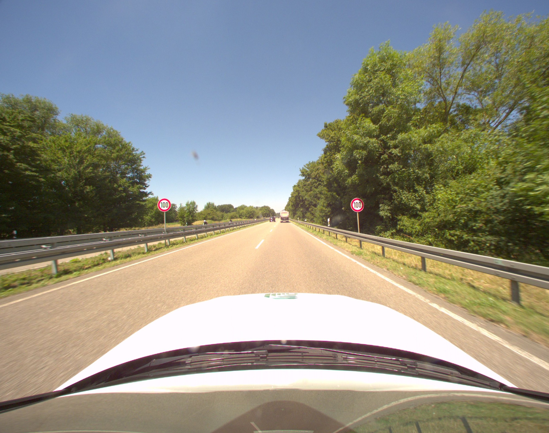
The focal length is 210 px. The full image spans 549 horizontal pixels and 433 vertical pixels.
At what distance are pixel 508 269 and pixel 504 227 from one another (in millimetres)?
2591

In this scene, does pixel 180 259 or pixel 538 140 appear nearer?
pixel 538 140

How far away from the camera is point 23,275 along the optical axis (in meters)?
5.60

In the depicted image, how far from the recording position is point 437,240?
24.6 ft

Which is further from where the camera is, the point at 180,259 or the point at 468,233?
the point at 180,259

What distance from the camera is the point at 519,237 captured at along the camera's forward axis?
5371 mm

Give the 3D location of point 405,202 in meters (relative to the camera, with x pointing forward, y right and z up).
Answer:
(9.24, 5.73, 0.58)

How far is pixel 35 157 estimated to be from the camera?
59.2ft

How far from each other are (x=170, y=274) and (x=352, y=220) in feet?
44.0

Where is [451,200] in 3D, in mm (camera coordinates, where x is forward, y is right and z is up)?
(6608, 5566, 469)

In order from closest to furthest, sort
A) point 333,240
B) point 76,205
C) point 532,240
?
point 532,240 → point 333,240 → point 76,205

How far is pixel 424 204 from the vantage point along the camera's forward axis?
347 inches

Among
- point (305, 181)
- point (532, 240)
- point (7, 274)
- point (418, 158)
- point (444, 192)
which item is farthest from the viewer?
point (305, 181)

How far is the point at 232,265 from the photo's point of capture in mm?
6561

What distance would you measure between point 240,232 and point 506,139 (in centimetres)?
1944

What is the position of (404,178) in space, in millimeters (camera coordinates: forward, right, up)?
(10025, 6164, 1752)

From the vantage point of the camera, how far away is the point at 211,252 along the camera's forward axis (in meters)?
9.11

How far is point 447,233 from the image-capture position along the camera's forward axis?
276 inches

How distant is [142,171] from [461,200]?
37.6 metres

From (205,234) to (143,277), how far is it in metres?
14.1

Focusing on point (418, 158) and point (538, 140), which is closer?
point (538, 140)

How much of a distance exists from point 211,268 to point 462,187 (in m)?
8.02

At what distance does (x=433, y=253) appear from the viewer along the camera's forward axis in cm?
490
